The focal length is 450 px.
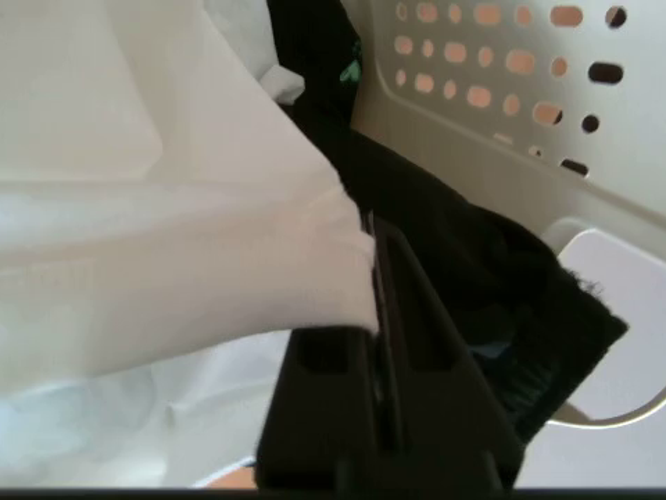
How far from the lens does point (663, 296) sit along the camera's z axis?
58.9 cm

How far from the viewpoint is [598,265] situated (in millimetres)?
630

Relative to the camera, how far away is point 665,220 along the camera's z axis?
0.912 feet

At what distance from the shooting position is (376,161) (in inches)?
12.29

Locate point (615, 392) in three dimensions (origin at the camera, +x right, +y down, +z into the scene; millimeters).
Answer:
(383, 193, 612)

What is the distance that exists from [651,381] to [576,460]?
0.490ft

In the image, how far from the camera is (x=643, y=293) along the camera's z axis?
0.61 m

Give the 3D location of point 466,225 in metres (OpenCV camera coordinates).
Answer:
(0.080, -0.015, 0.272)

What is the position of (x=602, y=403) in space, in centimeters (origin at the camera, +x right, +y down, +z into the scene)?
(37.0, 21.0, 61.9)

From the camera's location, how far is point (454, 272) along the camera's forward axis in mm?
241

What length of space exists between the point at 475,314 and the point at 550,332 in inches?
1.49

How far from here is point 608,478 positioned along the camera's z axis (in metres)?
0.59

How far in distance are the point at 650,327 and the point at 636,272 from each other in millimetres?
72

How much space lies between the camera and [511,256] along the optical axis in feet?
0.83

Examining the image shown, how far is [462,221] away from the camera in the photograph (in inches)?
10.76
